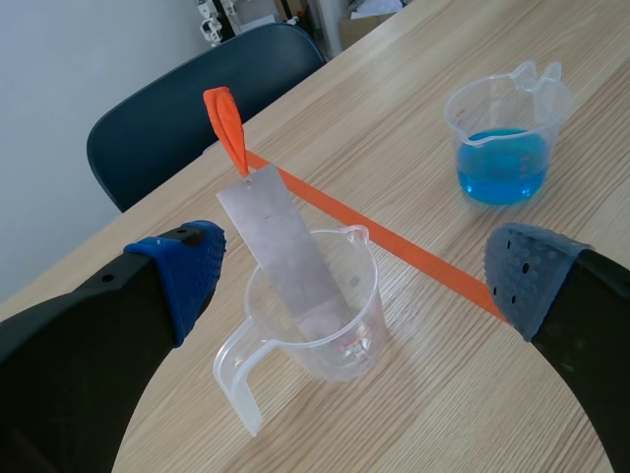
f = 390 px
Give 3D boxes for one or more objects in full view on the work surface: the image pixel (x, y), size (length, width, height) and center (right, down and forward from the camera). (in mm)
1. clear plastic measuring cup: [338, 347]; [130, 85, 88]; [-6, 67, 281] mm

